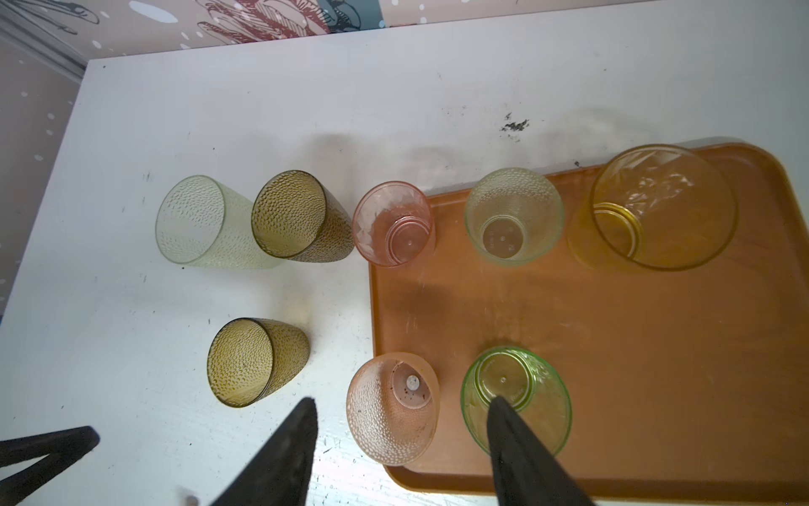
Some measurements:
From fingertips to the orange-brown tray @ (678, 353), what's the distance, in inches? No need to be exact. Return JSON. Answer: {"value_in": 11}
